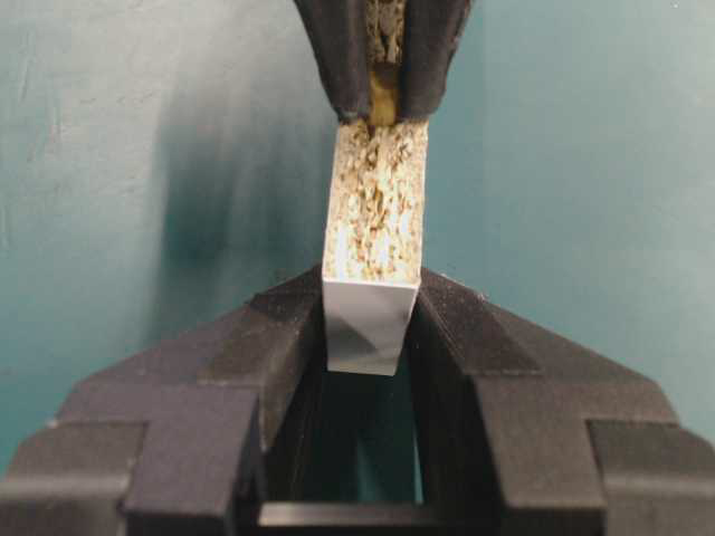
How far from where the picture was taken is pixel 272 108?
156mm

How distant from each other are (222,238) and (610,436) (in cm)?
9.4

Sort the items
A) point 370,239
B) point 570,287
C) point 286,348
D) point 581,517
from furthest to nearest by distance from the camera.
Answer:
1. point 570,287
2. point 370,239
3. point 286,348
4. point 581,517

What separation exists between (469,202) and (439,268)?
0.65 inches

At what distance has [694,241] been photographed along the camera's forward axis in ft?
0.49

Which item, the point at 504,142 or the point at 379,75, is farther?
the point at 504,142

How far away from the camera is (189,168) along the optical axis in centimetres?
15.0

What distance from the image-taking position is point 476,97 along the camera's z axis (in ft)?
0.52

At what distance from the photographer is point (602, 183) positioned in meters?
0.15

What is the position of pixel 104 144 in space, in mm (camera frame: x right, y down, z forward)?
(-51, -25, 151)

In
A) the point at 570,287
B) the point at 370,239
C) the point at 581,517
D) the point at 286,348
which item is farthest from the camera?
the point at 570,287

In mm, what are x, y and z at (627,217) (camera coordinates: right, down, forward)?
(60, -10, 151)

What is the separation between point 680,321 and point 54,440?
0.12 m

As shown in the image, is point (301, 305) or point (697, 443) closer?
point (697, 443)

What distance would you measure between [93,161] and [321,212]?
0.162 ft

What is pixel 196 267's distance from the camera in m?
0.14

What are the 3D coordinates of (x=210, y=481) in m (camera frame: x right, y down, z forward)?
(-0.012, 0.020, 0.064)

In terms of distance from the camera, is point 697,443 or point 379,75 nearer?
point 697,443

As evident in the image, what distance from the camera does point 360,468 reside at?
0.425 ft

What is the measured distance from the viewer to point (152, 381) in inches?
3.08

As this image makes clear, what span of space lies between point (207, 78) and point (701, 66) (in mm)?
115

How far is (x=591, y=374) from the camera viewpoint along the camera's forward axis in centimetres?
8.0
